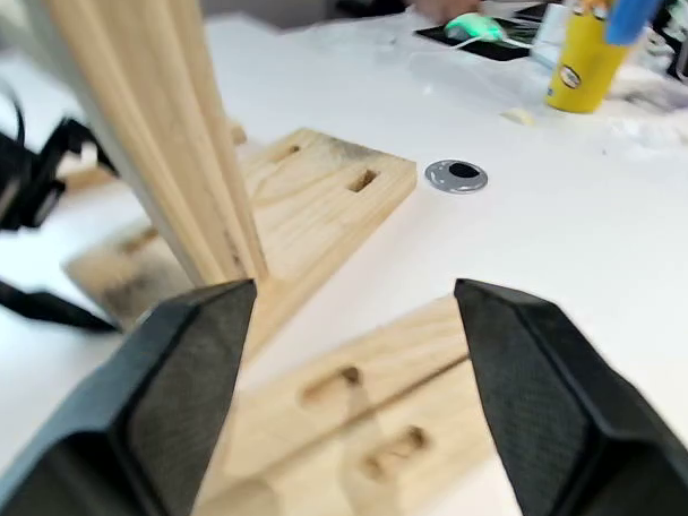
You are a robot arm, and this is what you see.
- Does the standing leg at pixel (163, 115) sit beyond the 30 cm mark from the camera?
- No.
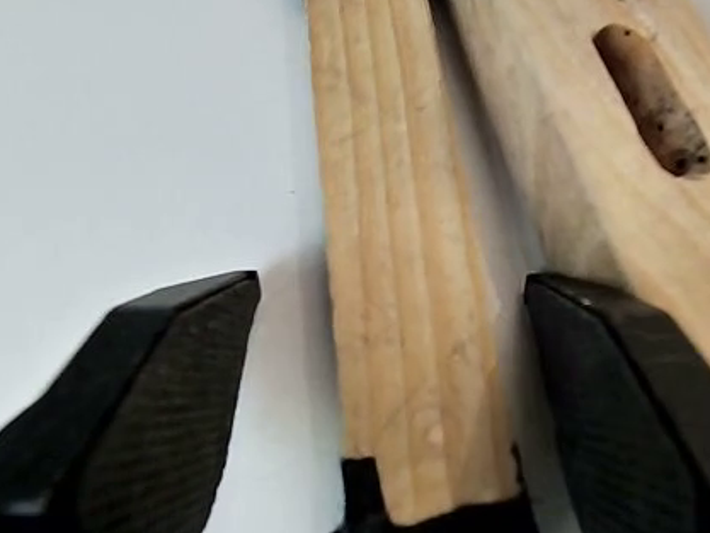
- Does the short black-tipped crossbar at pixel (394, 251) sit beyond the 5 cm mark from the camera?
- Yes.
